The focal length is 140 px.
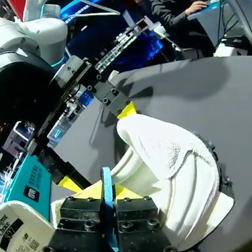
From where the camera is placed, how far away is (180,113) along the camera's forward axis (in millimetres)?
238

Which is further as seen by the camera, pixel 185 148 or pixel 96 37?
pixel 96 37

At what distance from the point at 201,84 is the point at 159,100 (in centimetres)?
10.7

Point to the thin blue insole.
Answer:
(105, 177)

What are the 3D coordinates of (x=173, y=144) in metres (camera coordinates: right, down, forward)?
(0.026, 0.010, 0.074)

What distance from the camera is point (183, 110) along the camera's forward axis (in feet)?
0.778

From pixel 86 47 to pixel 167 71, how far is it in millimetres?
2219

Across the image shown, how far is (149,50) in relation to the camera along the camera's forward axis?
2.251 meters

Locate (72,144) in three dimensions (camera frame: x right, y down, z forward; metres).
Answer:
(-0.230, 0.079, 0.582)

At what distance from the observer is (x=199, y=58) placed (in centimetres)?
29.6

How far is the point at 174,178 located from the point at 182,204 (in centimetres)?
1.9

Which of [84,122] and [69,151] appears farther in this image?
[84,122]

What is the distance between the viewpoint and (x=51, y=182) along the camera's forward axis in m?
0.486

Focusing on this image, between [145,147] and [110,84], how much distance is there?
0.261ft

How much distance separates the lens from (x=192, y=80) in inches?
10.53

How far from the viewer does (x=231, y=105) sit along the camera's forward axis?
0.164 m

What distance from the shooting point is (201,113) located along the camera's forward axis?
0.663 feet

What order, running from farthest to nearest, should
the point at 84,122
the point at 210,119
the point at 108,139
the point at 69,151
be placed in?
1. the point at 84,122
2. the point at 69,151
3. the point at 108,139
4. the point at 210,119
